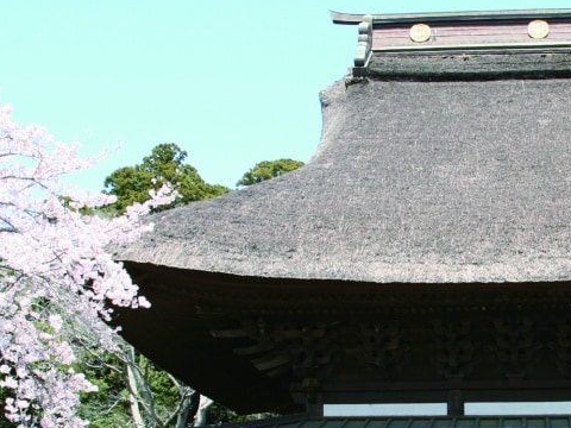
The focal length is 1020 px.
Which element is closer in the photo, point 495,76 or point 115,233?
point 115,233

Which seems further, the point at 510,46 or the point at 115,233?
the point at 510,46

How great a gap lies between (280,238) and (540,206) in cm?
287

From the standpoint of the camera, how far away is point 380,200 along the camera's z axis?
11.4 m

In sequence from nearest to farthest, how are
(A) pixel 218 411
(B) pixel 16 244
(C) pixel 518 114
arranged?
1. (B) pixel 16 244
2. (C) pixel 518 114
3. (A) pixel 218 411

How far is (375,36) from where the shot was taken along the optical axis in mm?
16833

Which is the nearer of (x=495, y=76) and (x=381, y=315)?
(x=381, y=315)

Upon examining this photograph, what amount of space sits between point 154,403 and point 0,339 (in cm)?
1853

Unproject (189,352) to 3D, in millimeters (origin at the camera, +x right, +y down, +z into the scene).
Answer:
(-1208, 1783, 13381)

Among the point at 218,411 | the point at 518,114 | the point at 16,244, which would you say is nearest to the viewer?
the point at 16,244

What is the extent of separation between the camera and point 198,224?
34.6 ft

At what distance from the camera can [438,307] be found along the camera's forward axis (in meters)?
10.2

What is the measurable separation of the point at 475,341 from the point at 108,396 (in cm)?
1959

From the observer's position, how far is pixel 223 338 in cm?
1146

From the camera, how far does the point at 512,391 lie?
1063cm

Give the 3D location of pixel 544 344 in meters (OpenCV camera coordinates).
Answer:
(2.72, 1.37, 10.51)

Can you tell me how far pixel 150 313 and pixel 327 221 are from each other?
2241 millimetres

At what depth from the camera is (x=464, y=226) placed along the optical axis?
10.6 metres

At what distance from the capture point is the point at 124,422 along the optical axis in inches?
1060

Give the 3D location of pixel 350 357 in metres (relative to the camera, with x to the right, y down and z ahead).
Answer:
(0.70, 1.56, 11.09)

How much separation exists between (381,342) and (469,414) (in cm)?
123

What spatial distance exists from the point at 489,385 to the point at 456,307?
1119 mm

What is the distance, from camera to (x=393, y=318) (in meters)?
10.5
